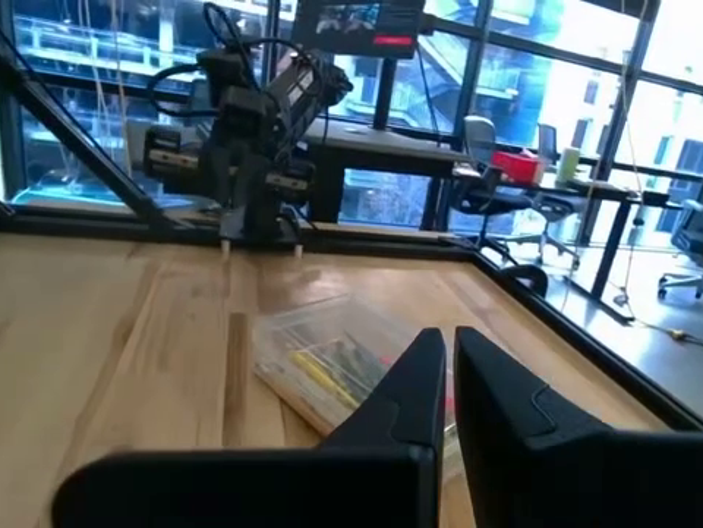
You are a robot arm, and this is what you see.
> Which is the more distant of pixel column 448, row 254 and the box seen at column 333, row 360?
pixel column 448, row 254
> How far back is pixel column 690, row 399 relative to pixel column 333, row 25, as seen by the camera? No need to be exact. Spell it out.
eighty-five centimetres
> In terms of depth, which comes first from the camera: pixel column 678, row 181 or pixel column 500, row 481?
pixel column 500, row 481
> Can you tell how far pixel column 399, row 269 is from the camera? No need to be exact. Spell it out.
seventy-six centimetres
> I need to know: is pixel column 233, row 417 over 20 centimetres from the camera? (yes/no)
yes
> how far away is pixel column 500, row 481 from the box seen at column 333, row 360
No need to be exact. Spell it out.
forty-two centimetres
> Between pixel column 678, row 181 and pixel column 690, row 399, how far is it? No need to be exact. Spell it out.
two hundred eighty-one centimetres
